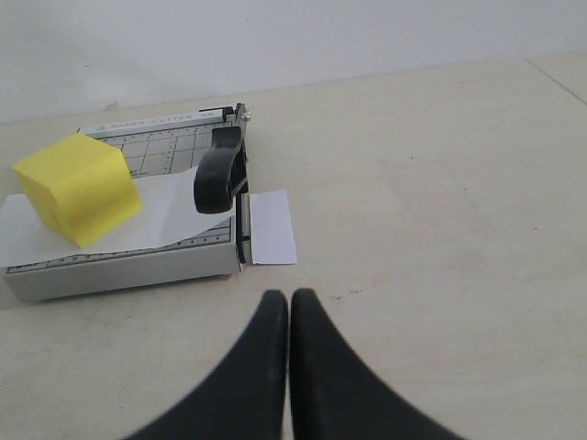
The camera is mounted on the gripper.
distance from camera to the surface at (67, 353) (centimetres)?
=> Around 32.8 centimetres
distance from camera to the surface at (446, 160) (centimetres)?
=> Around 46.6 centimetres
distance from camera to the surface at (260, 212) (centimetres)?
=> Around 43.3 centimetres
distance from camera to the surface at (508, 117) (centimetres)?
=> Around 51.8 centimetres
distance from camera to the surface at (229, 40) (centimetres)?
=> Around 60.9 centimetres
